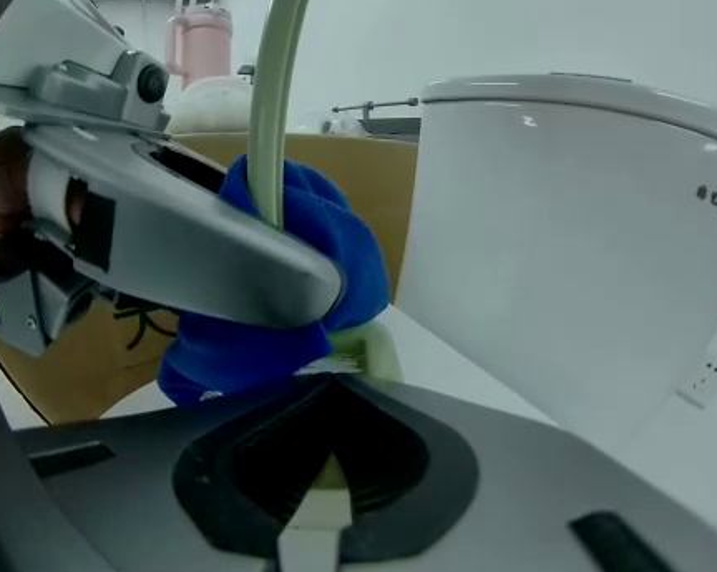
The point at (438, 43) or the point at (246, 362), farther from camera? The point at (438, 43)
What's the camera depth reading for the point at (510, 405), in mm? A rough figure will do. About 245 millimeters
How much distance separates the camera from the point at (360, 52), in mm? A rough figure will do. About 547 millimeters
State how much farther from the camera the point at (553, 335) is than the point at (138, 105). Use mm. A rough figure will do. About 157 millimeters
